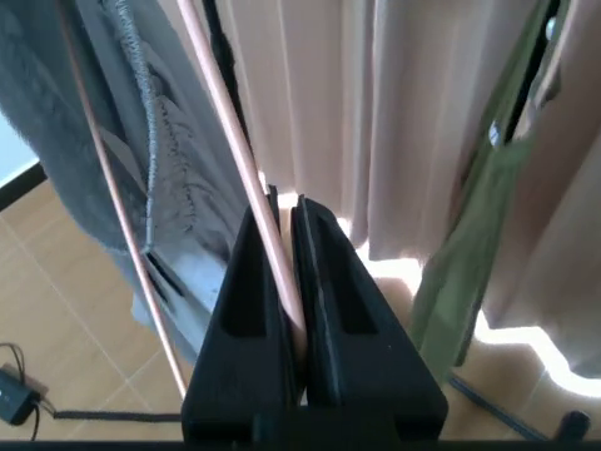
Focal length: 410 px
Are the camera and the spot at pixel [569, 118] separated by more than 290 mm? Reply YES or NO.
YES.

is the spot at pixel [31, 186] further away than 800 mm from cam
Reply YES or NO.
YES.

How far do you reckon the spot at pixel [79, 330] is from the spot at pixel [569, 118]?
1388 mm.

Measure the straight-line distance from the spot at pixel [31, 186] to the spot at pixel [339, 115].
1498 mm.

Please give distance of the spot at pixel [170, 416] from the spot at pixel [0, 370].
594 mm.

